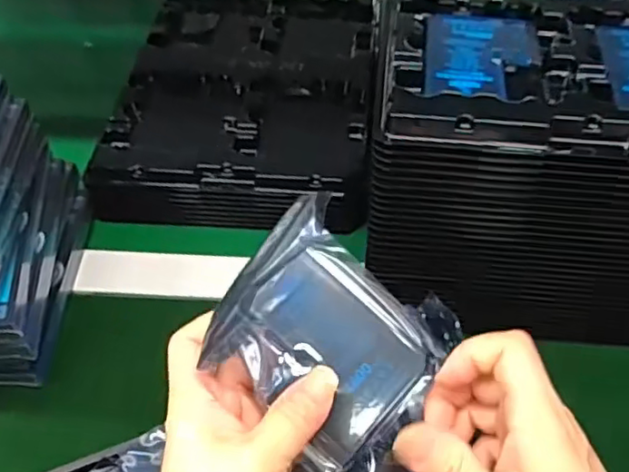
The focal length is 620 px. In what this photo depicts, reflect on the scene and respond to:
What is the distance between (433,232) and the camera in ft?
1.222

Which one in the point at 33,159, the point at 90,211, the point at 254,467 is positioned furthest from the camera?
the point at 90,211

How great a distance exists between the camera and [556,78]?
0.361 metres

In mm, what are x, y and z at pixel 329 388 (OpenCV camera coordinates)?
(8, 70, 276)

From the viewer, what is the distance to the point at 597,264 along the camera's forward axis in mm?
377

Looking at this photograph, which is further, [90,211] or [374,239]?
[90,211]

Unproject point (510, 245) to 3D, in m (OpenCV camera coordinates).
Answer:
(0.121, 0.007, 0.372)

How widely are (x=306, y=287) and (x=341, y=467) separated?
8.7cm

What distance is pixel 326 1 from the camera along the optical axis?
2.142 feet

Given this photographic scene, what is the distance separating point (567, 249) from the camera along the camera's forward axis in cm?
37.2

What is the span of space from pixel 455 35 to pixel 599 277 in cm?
17.4

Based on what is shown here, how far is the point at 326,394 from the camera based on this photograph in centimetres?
27.4

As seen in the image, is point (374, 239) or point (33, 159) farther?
point (33, 159)

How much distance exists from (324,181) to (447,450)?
266 millimetres

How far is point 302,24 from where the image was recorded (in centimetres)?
64.9

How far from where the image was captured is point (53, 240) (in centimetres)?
45.2

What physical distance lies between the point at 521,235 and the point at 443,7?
0.153 meters

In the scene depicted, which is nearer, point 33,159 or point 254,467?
point 254,467

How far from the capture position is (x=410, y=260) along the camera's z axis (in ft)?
1.263

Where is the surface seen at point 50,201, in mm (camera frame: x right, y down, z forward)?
(-185, -21, 462)

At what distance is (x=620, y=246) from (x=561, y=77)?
0.349 ft

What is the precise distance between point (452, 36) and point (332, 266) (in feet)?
0.562

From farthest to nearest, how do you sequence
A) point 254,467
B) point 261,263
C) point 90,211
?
point 90,211 > point 261,263 > point 254,467
